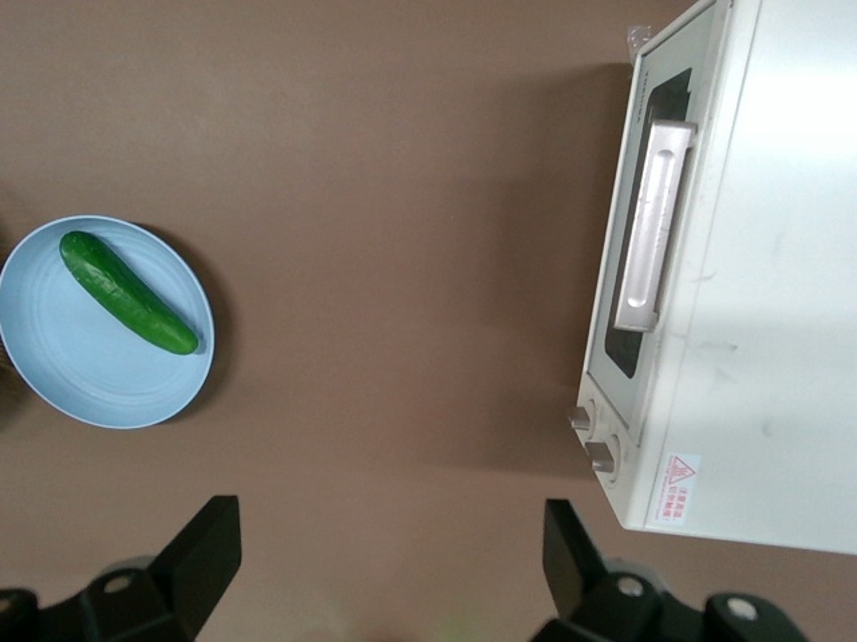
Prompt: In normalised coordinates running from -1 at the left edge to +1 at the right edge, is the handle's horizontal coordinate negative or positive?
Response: positive

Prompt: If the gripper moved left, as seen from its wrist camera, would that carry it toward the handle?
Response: no

